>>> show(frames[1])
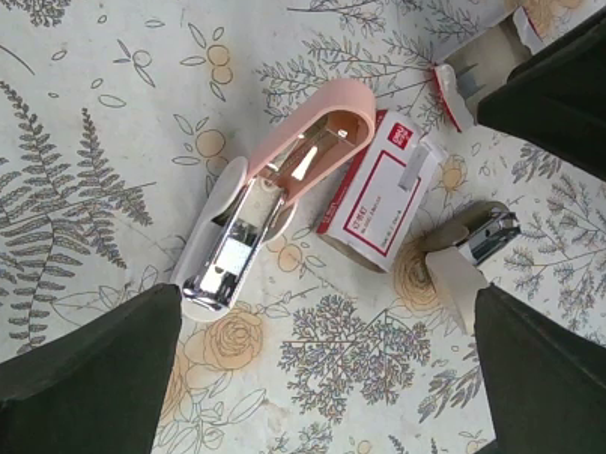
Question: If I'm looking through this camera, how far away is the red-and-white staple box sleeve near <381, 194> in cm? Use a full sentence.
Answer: Judging by eye, the red-and-white staple box sleeve near <381, 194> is 26.6 cm from the camera.

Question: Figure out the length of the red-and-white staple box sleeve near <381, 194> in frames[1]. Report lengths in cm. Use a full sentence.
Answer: Physically, the red-and-white staple box sleeve near <381, 194> in frames[1] is about 6.8 cm in length.

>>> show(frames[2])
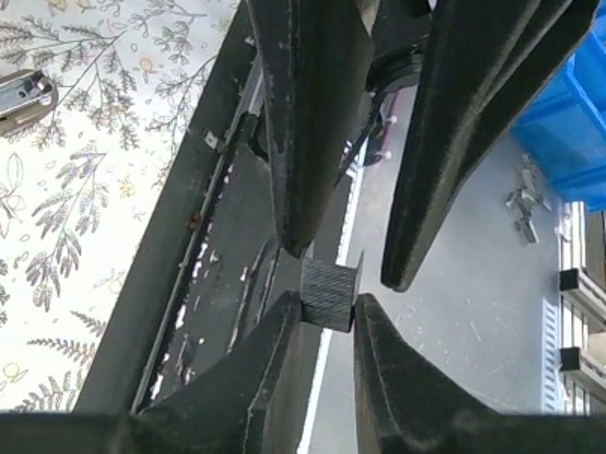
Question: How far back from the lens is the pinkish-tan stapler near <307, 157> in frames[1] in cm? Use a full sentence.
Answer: The distance between the lens and the pinkish-tan stapler near <307, 157> in frames[1] is 21.8 cm.

